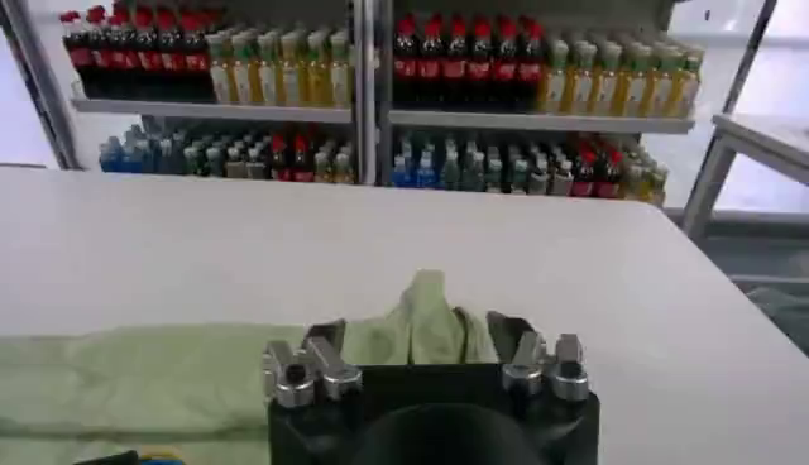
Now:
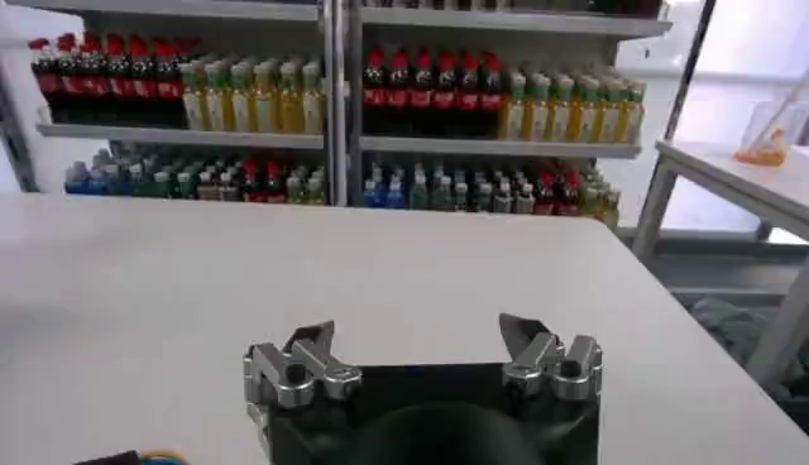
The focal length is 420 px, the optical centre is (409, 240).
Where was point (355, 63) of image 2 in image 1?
[385, 32]
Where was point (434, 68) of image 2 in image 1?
[468, 36]
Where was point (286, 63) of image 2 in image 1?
[314, 33]
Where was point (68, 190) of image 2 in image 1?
[103, 166]
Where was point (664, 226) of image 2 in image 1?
[717, 207]
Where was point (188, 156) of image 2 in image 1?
[217, 130]
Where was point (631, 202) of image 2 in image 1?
[680, 182]
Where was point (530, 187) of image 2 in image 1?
[568, 165]
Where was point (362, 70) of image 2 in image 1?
[392, 39]
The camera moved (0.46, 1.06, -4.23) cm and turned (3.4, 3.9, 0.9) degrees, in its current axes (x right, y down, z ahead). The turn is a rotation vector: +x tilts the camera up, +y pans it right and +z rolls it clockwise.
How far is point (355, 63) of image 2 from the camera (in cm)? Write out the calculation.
Match in image 1: (385, 32)
Lens distortion: small
Corrected for the turn = (385, 32) rotated by (-3.4, -3.9, -0.9) degrees = (354, 62)
Parallax in x = 354 − 355 = -1 px, too small to triangulate
Depth ≈ 120.8 cm
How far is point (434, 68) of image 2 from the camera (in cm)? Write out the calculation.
Match in image 1: (468, 36)
Lens distortion: small
Corrected for the turn = (468, 36) rotated by (-3.4, -3.9, -0.9) degrees = (435, 67)
Parallax in x = 435 − 434 = 1 px, too small to triangulate
Depth ≈ 126.8 cm
